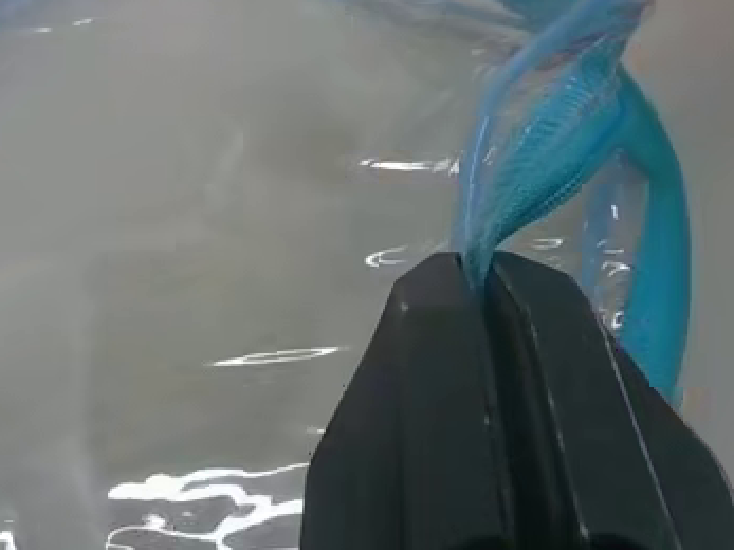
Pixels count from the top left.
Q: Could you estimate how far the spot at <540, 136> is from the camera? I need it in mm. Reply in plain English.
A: The spot at <540, 136> is at a depth of 102 millimetres.
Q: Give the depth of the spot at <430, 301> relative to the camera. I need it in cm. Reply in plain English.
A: The distance from the camera to the spot at <430, 301> is 7.9 centimetres.
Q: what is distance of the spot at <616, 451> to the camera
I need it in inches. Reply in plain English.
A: From the viewpoint of this photo, the spot at <616, 451> is 2.4 inches away.
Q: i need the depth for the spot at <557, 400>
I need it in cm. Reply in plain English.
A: The spot at <557, 400> lies at roughly 6.5 centimetres from the camera.
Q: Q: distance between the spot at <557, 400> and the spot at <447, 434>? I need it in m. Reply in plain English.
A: distance from the spot at <557, 400> to the spot at <447, 434> is roughly 0.009 metres
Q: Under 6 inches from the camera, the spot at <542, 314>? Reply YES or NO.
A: YES
